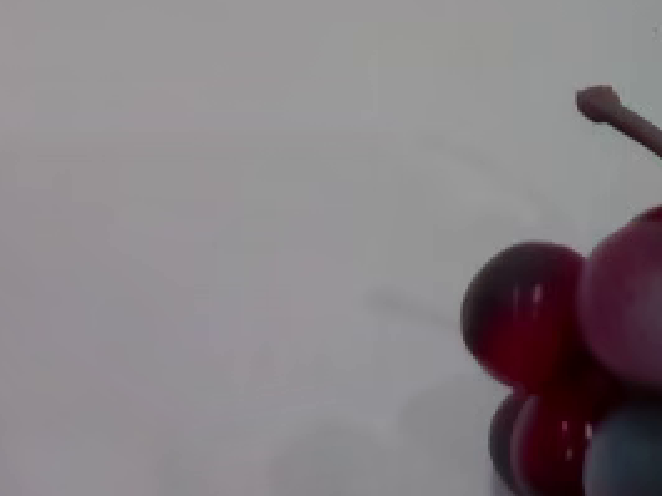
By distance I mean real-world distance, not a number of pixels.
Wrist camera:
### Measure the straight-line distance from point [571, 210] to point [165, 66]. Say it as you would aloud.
Nine centimetres

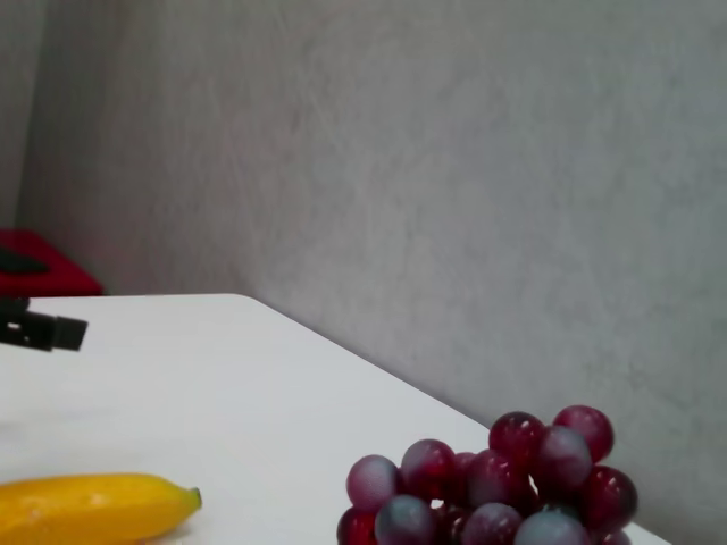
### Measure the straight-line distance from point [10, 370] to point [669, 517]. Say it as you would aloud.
Fifty-seven centimetres

